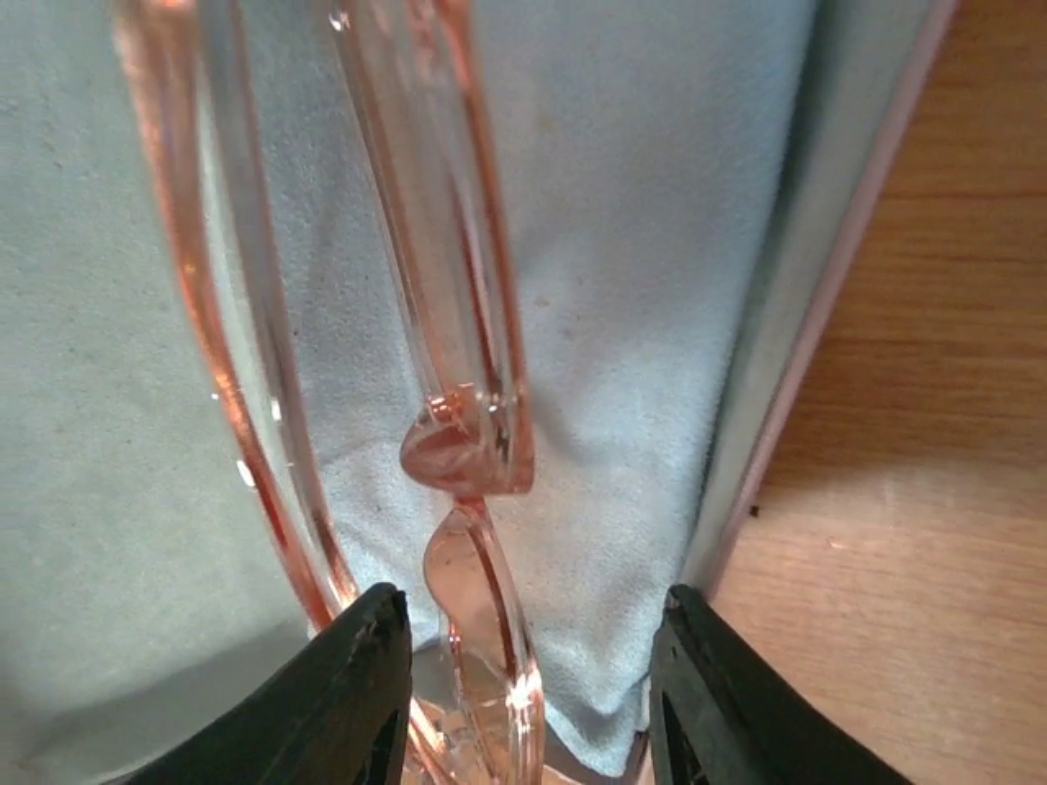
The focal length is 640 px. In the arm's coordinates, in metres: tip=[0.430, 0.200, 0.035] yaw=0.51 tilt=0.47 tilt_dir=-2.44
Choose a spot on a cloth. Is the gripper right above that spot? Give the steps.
Cloth: pixel (655, 246)
Going straight down, the gripper lands at: (571, 544)
Gap right in the image ≈ 0.008 m
Gap up in the image ≈ 0.052 m
Image right, in the arm's axes = (cos(yaw), sin(yaw)) = (cos(0.51), sin(0.51)) = (0.873, 0.488)
Image up, in the arm's axes = (-sin(yaw), cos(yaw)) = (-0.488, 0.873)
Move = gap right · image right + gap up · image up = 0.008 · (0.873, 0.488) + 0.052 · (-0.488, 0.873) = (-0.018, 0.049) m
New position = tip + move = (0.430, 0.200) + (-0.018, 0.049) = (0.412, 0.249) m
Distance to move = √((-0.018)² + 0.049²) = 0.052 m
Lined up (within 0.02 m)? 0.052 ≥ 0.02, so no
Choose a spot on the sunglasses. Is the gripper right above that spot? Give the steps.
Sunglasses: pixel (476, 295)
Going straight down, the gripper lands at: (571, 544)
Gap right in the image ≈ -0.014 m
Gap up in the image ≈ 0.043 m
Image right, in the arm's axes = (cos(yaw), sin(yaw)) = (cos(0.51), sin(0.51)) = (0.873, 0.488)
Image up, in the arm's axes = (-sin(yaw), cos(yaw)) = (-0.488, 0.873)
Move = gap right · image right + gap up · image up = -0.014 · (0.873, 0.488) + 0.043 · (-0.488, 0.873) = (-0.033, 0.031) m
New position = tip + move = (0.430, 0.200) + (-0.033, 0.031) = (0.397, 0.231) m
Distance to move = √((-0.033)² + 0.031²) = 0.045 m
Lined up (within 0.02 m)? 0.045 ≥ 0.02, so no
